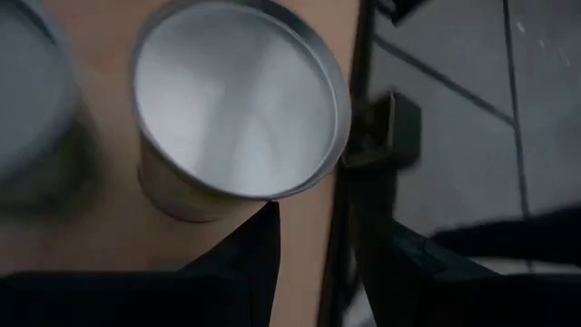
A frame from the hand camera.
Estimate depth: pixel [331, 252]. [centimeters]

Approximately 19.3 cm.

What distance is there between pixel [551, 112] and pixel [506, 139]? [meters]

About 0.742 m apart.

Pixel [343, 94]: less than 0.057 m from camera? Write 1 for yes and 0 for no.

0

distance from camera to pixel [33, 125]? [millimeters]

Estimated at 76 mm.

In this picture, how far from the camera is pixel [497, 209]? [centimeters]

Roughly 166.6 cm.

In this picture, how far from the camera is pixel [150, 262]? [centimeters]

I'd estimate 14.7 cm.

